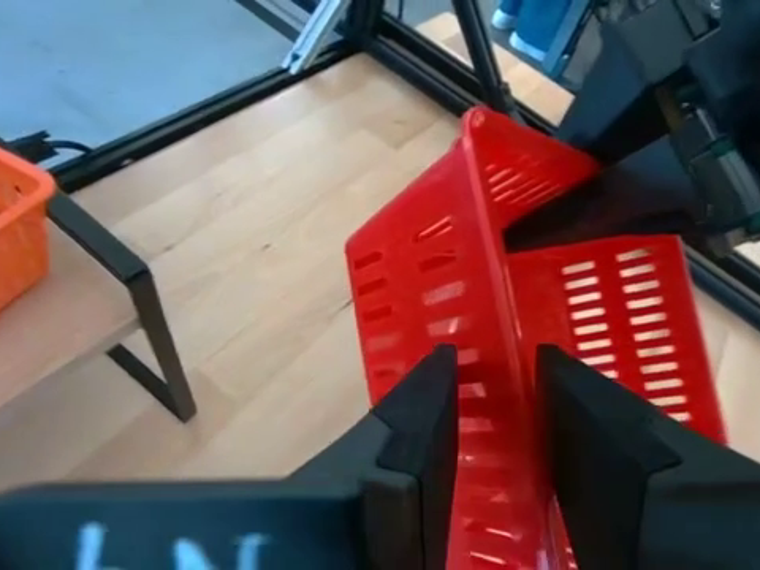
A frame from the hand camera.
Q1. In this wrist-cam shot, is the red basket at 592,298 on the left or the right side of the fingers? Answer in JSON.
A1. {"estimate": "right"}

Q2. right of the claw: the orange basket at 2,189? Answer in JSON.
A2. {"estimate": false}

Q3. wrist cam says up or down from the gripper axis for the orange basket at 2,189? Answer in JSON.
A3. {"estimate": "up"}

